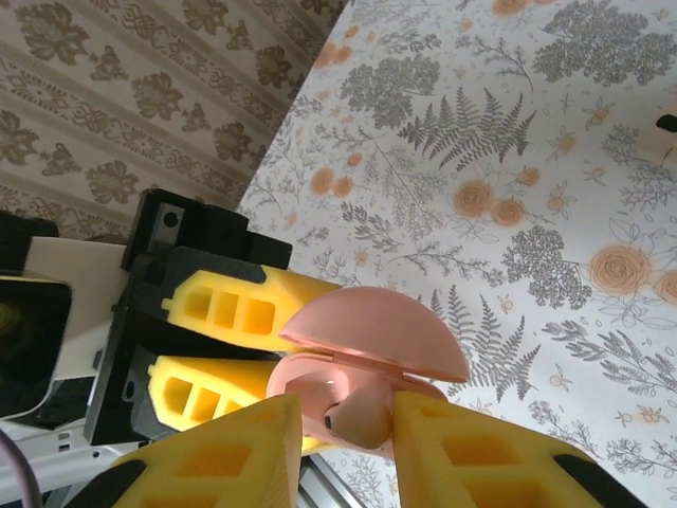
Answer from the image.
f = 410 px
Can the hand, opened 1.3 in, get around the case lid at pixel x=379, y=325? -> yes
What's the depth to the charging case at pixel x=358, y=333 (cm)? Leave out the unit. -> 9.3
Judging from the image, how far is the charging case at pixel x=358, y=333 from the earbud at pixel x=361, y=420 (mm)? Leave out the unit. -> 20
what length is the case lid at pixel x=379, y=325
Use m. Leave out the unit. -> 0.038
